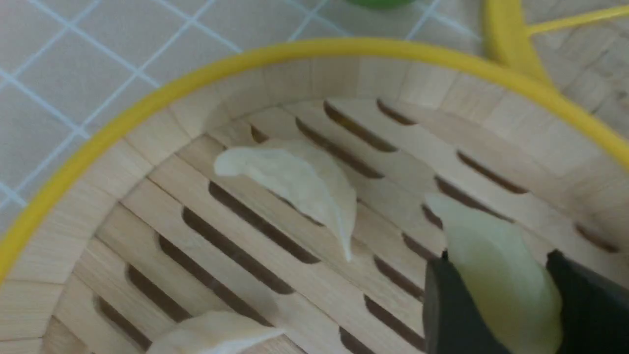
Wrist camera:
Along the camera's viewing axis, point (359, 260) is 187 mm out.
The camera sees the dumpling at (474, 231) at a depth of 131 mm.
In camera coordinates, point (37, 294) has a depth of 171 mm.
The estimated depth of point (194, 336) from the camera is 161 mm.
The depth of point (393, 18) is 243 mm.
